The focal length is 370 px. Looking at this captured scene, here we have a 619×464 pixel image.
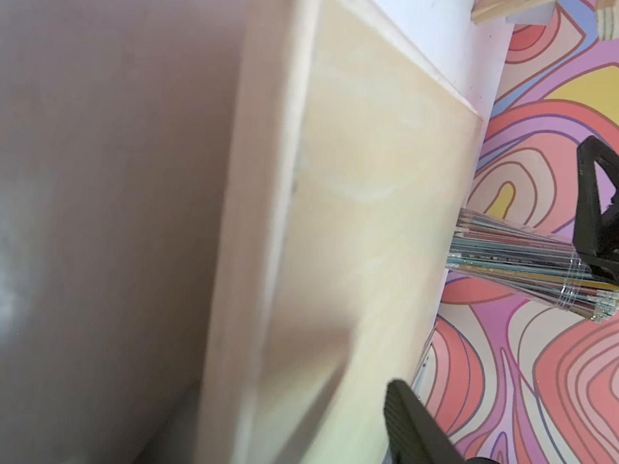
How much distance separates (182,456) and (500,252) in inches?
19.21

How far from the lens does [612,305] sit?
0.443 metres

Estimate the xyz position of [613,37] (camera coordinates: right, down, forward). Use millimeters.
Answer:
(183, -111, 219)

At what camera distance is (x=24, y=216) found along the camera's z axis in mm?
48

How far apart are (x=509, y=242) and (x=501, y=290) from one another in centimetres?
18.9

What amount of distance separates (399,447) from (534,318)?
0.642 metres

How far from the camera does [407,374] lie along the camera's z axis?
1.260 ft

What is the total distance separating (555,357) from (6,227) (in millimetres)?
738

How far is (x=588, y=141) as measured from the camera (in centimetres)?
27.8

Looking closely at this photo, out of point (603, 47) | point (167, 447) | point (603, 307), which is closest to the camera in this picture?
point (167, 447)

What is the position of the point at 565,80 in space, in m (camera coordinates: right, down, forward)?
(0.387, -0.217, 0.555)

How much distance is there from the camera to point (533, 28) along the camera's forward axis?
56.2 centimetres

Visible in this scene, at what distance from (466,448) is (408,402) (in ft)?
2.464

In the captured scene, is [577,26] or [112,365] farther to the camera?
[577,26]

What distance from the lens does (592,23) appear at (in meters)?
0.529

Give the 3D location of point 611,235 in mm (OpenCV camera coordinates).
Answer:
(233, 1, 297)

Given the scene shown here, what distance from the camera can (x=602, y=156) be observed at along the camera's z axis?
0.280m

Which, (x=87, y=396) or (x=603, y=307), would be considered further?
(x=603, y=307)

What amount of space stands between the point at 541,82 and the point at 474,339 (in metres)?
0.412

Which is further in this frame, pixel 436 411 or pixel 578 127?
pixel 436 411

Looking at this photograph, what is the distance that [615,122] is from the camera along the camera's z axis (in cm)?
53.5

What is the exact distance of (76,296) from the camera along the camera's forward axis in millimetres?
59

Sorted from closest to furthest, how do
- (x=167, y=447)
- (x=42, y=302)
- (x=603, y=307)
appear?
(x=42, y=302) < (x=167, y=447) < (x=603, y=307)
